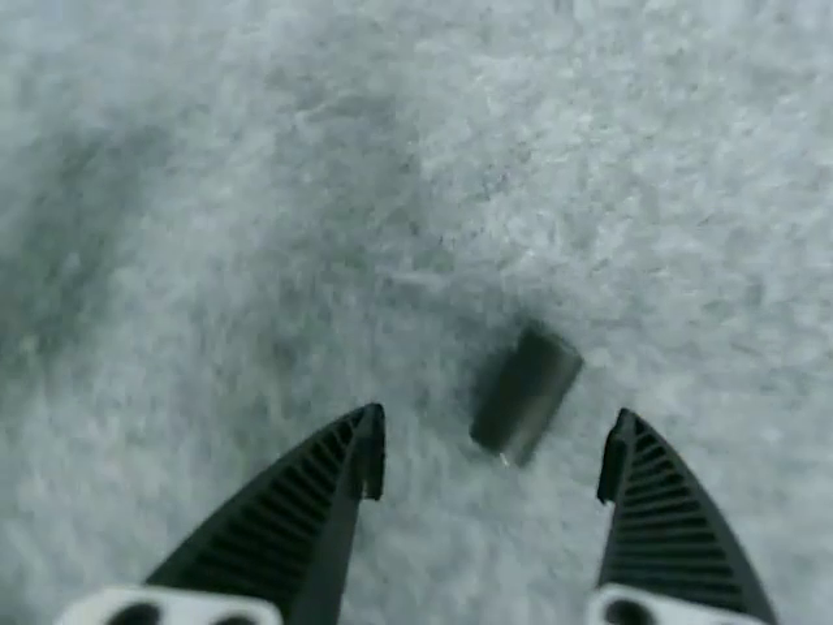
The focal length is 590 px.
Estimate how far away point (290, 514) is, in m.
0.093
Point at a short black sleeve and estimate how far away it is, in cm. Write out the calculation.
Location: (523, 391)
Opposite edges: (495, 452), (558, 337)
Size in the image = sqrt((558 - 495)^2 + (452 - 337)^2) = 131 px
Physical size: about 3.4 cm
Depth = focal length * physical size / size in the image = 590 * 3.4 / 131 = 15.3 cm
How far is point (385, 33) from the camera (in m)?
0.203
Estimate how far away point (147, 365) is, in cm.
19.8
